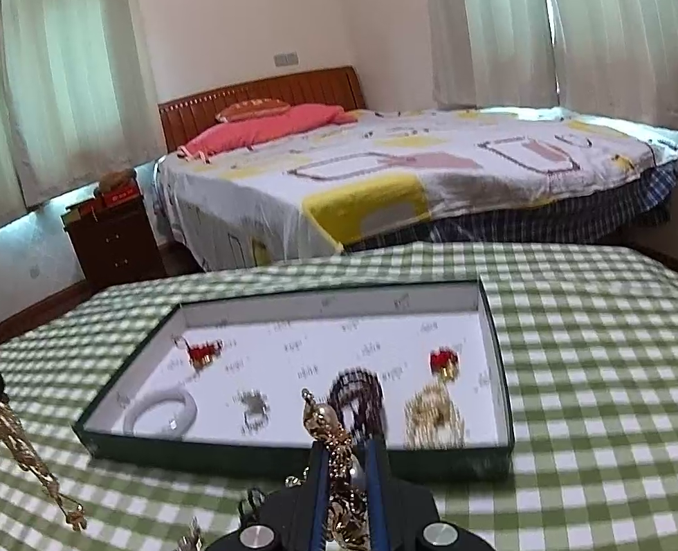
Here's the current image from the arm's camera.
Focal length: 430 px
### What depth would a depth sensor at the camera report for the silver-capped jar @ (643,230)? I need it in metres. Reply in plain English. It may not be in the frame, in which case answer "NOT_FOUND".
NOT_FOUND

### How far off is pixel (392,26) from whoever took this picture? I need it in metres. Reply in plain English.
About 2.33 m from the camera.

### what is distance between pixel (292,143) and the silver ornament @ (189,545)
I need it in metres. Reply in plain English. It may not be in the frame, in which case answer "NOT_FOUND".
~1.70 m

